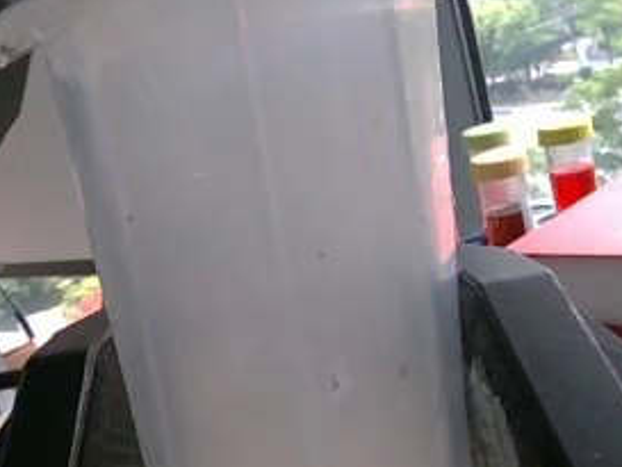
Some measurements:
In this photo, does the barrel located at [269, 329] lie less than 0.03 metres from the point the shot was taken from?
no

Quick one: depth of the spot at [429, 267]? (in meters)
0.079 metres

Estimate the camera's range to the spot at [336, 167]. (in meters)
0.073 metres

Q: distance between the spot at [336, 167] and the spot at [336, 247]? (in meters)
0.006 metres

